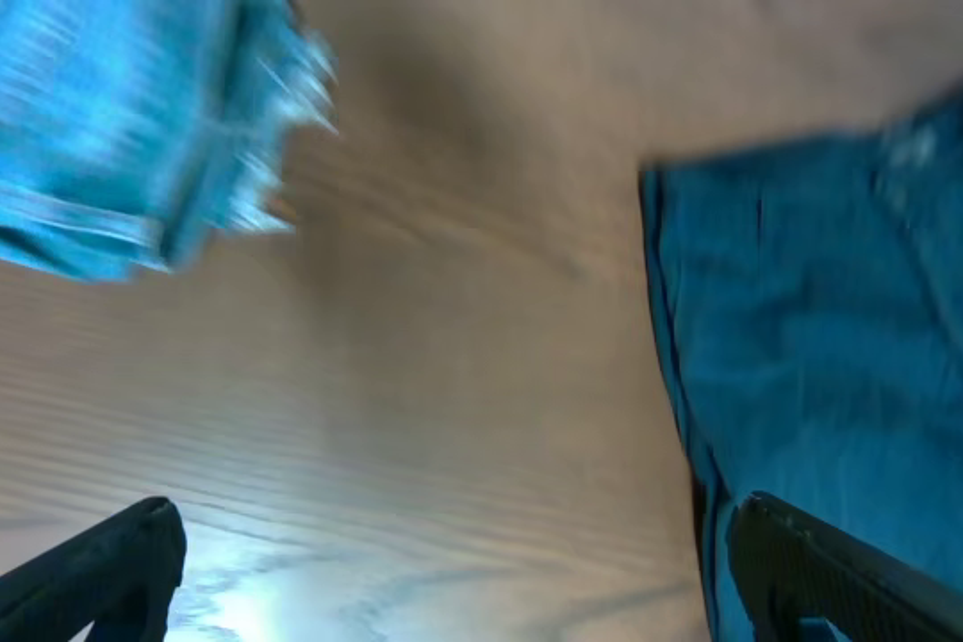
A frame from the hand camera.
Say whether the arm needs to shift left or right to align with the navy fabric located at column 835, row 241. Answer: right
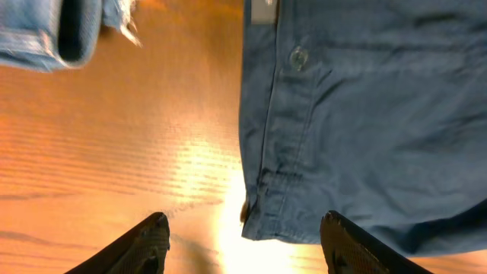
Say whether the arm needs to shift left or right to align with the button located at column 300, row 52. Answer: right
